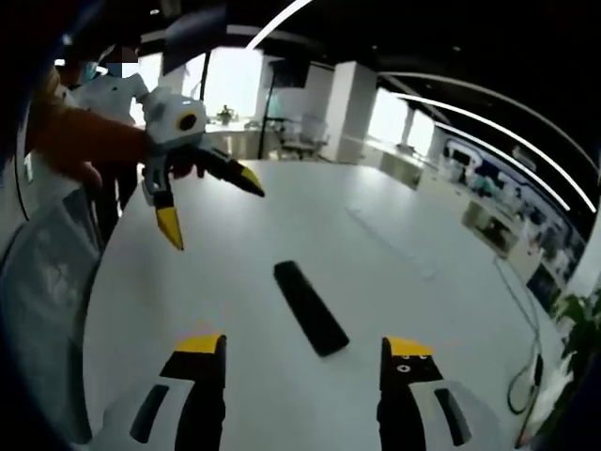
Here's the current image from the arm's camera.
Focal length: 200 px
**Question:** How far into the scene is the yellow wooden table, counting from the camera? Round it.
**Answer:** I don't see a yellow wooden table.

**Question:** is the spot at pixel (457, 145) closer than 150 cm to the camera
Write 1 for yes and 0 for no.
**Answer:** 0

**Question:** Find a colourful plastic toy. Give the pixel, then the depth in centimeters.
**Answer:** This photo doesn't show any colourful plastic toy.

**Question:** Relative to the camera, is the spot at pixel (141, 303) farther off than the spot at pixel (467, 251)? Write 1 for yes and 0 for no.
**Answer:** 0

